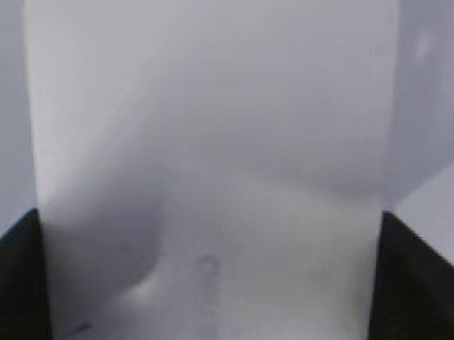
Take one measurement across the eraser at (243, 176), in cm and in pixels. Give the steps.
True size ≈ 6.1 cm
Edges: (36, 176), (382, 176)
Size in the image = 382 - 36 = 346 px
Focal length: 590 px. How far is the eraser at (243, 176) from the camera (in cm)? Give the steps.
Depth = focal length * true size / size in the image = 590 * 6.1 / 346 = 10.4 cm
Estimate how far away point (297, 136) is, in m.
0.102
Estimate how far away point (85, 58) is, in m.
0.100
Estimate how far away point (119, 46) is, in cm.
9.9
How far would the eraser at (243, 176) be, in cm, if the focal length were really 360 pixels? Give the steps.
Depth = focal length * true size / size in the image = 360 * 6.1 / 346 = 6.3 cm
